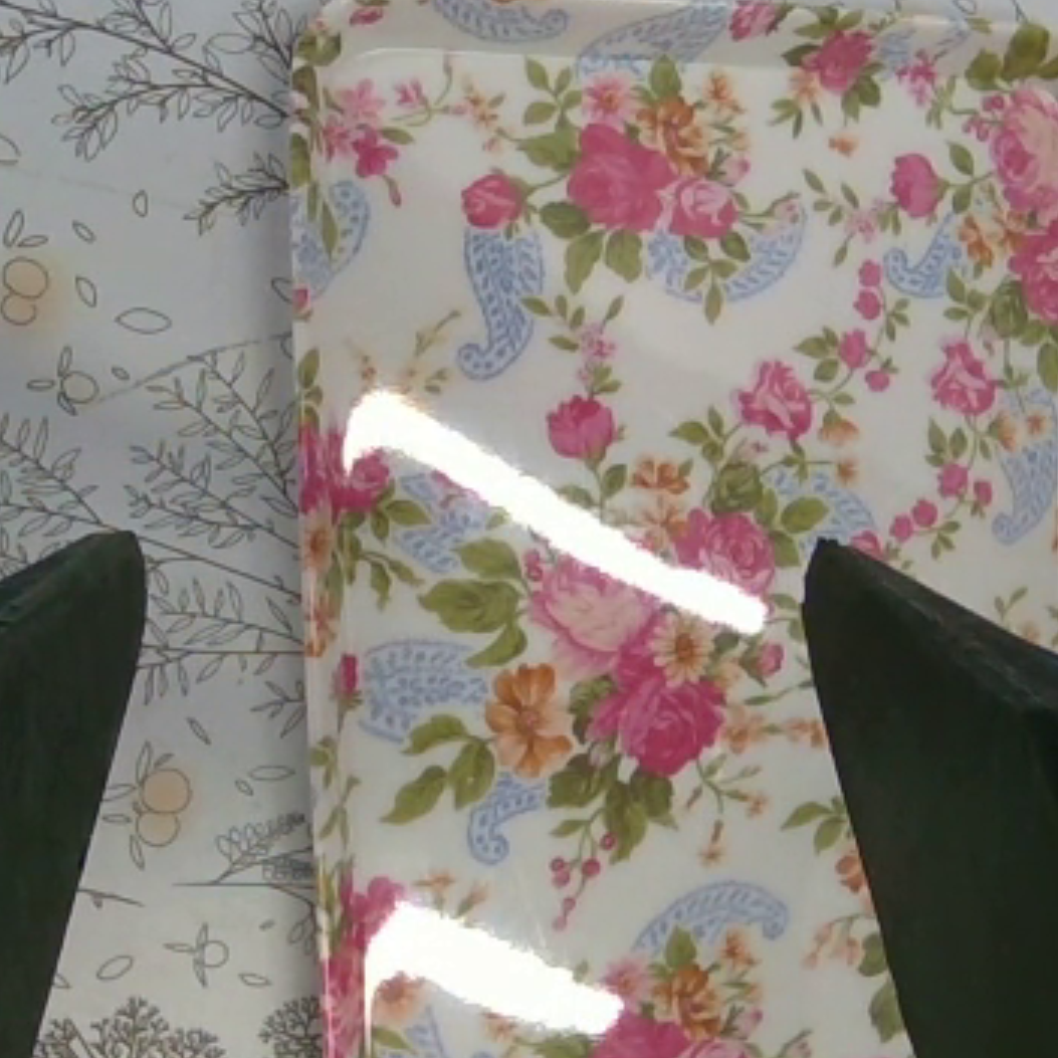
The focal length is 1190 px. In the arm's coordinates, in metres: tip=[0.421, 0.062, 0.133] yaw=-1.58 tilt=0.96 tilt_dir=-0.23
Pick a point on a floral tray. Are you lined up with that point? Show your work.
Floral tray: at (679, 293)
Spot straight below the gripper: (335, 536)
Offset right in the picture ≈ 0.080 m
Offset up in the picture ≈ 0.056 m
Picture right, in the arm's axes = (cos(yaw), sin(yaw)) = (cos(-1.58), sin(-1.58)) = (-0.009, -1.000)
Picture up, in the arm's axes = (-sin(yaw), cos(yaw)) = (1.000, -0.009)
Move = offset right × picture right + offset up × picture up = 0.080 × (-0.009, -1.000) + 0.056 × (1.000, -0.009) = (0.055, -0.081) m
Target = tip + move = (0.421, 0.062) + (0.055, -0.081) = (0.476, -0.019) m
Length of the move = √(0.055² + (-0.081)²) = 0.098 m
Lined up (within 0.02 m)? 0.098 ≥ 0.02, so no
